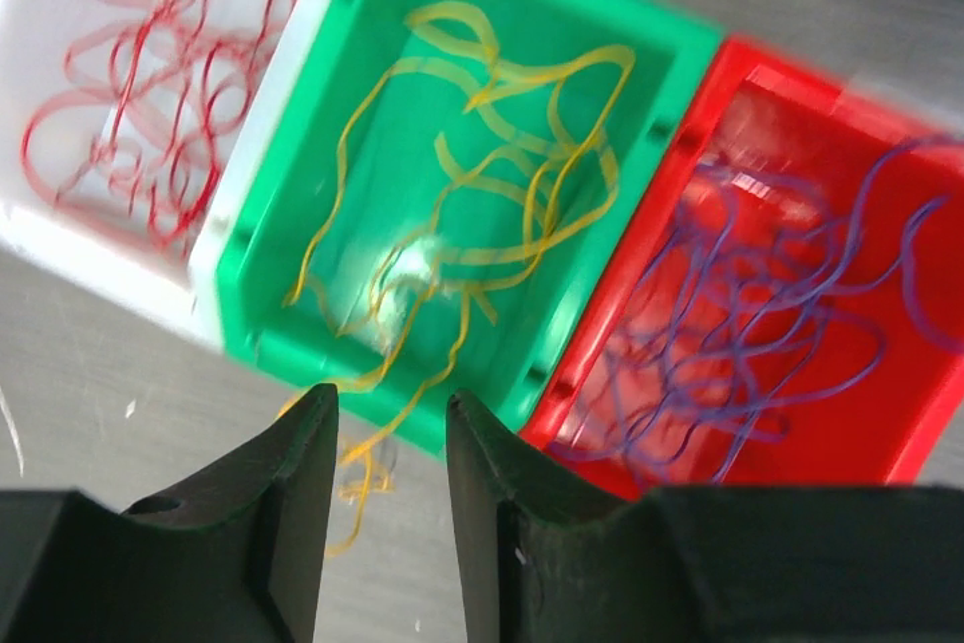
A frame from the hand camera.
For the red plastic bin located at (862,438) to end up at the white plastic bin located at (93,244), does it shift right or left? Left.
In this photo, is the gripper on the right or the left side of the green plastic bin located at (283,340)? Right.
Quick one: in the image, is the red plastic bin located at (862,438) down or up from the green plastic bin located at (283,340)? Down.
Direction in the image for moving the red plastic bin located at (862,438) to the white plastic bin located at (93,244)? Answer up or down. Up.
